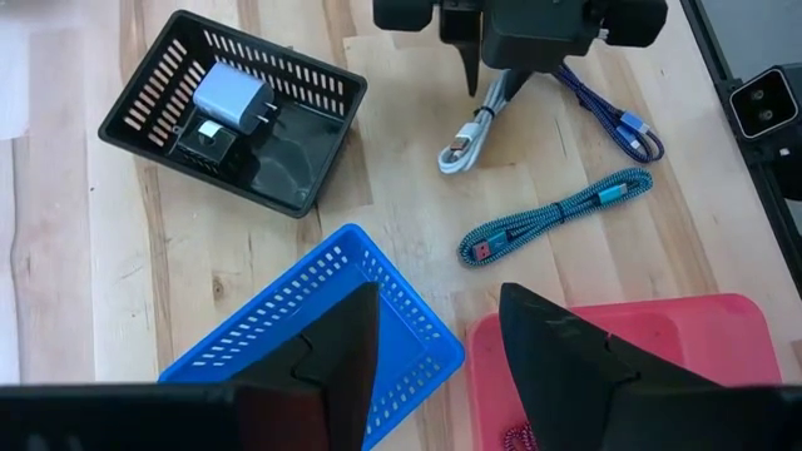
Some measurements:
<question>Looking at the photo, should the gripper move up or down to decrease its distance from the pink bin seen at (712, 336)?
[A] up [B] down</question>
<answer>[B]</answer>
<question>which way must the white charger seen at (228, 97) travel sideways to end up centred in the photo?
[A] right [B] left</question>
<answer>[A]</answer>
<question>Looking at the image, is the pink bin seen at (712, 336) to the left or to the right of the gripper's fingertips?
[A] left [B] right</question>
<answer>[B]</answer>
